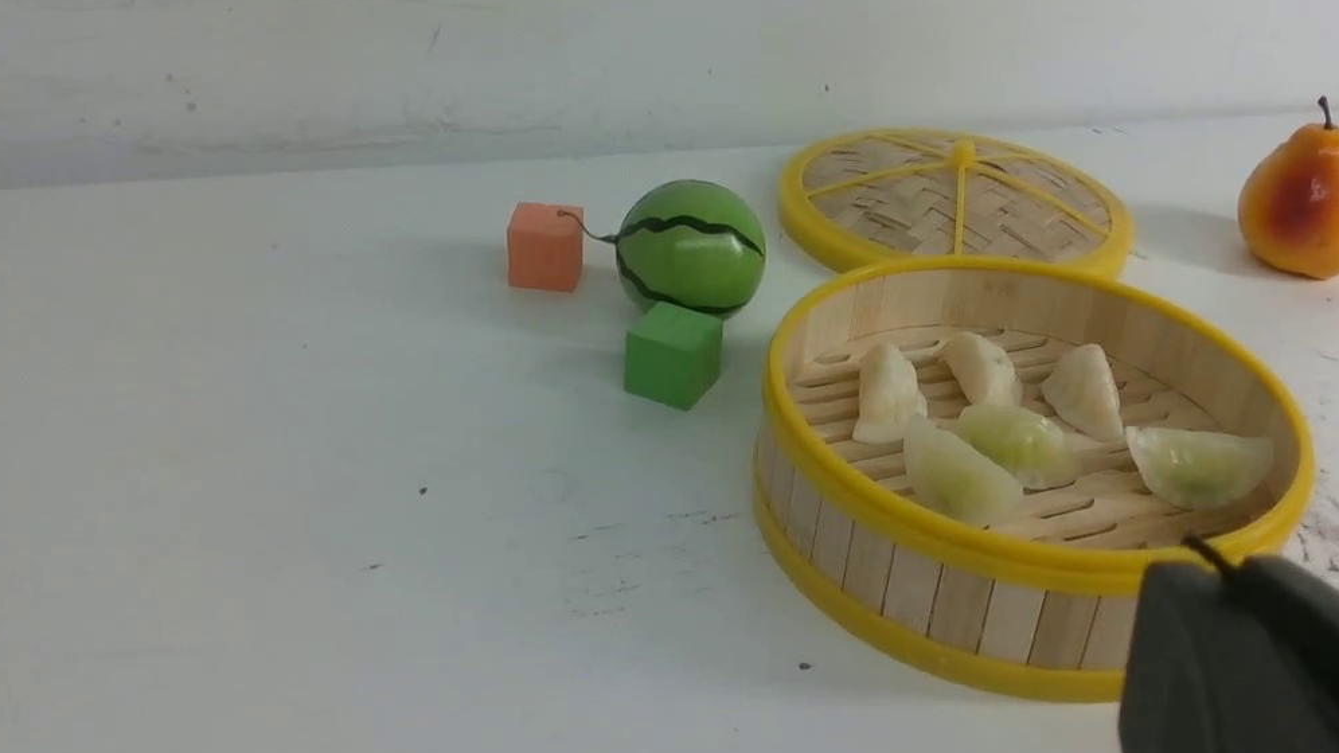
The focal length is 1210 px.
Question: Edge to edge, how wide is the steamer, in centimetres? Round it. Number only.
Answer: 21

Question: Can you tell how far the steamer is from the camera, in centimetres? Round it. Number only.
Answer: 43

